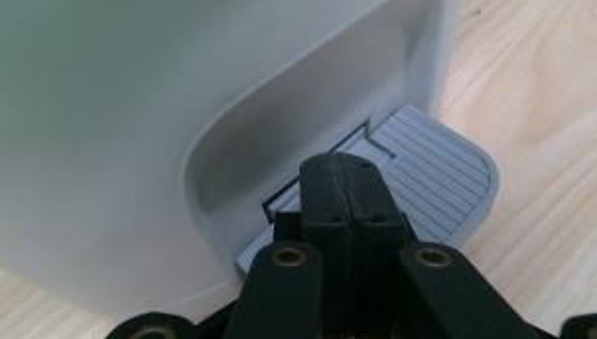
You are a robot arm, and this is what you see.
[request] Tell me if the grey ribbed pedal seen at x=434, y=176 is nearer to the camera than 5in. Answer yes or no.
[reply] Yes.
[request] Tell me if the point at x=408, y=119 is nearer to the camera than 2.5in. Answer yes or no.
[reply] No.
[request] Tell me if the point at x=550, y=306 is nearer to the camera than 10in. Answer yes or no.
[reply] Yes.
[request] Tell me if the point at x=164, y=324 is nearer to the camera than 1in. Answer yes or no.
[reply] No.
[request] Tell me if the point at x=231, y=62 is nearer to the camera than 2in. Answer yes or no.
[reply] No.
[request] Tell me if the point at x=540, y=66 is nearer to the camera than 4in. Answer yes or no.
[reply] No.
